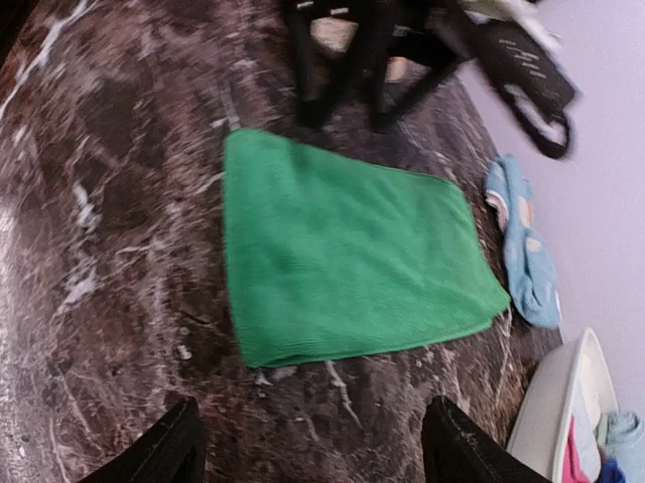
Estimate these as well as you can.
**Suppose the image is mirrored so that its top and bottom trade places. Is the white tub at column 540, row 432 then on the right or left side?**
right

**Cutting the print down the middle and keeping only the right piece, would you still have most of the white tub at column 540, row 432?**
yes

